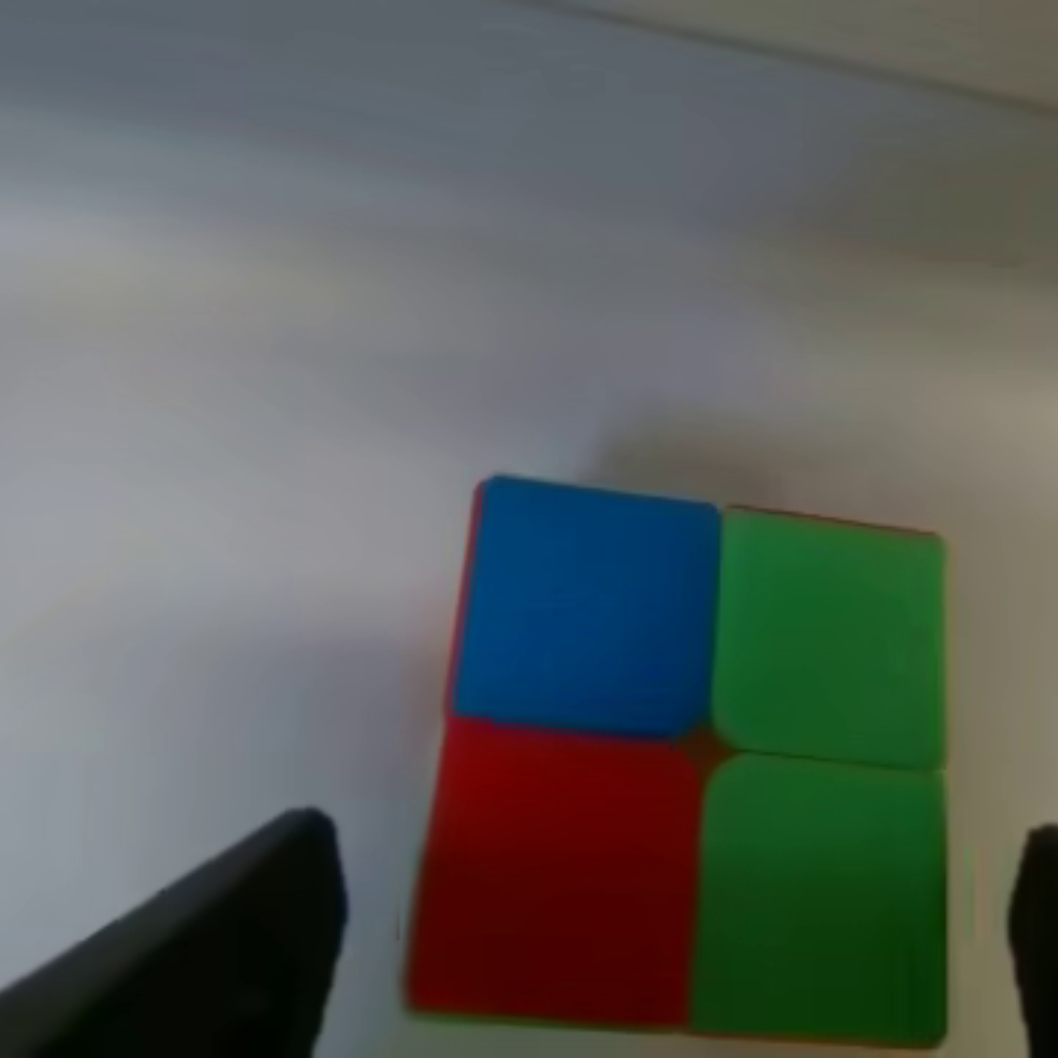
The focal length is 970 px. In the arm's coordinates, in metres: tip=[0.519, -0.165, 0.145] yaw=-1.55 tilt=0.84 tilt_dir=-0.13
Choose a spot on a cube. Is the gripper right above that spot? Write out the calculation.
Cube: pixel (697, 768)
Where the gripper would land: (679, 833)
Offset right in the picture ≈ 0.001 m
Offset up in the picture ≈ 0.006 m
Picture right, in the arm's axes = (cos(yaw), sin(yaw)) = (cos(-1.55), sin(-1.55)) = (0.021, -1.000)
Picture up, in the arm's axes = (-sin(yaw), cos(yaw)) = (1.000, 0.021)
Move = offset right × picture right + offset up × picture up = 0.001 × (0.021, -1.000) + 0.006 × (1.000, 0.021) = (0.006, -0.001) m
Target = tip + move = (0.519, -0.165) + (0.006, -0.001) = (0.525, -0.166) m
Distance to move = √(0.006² + (-0.001)²) = 0.006 m
Lined up (within 0.02 m)? 0.006 < 0.02, so yes
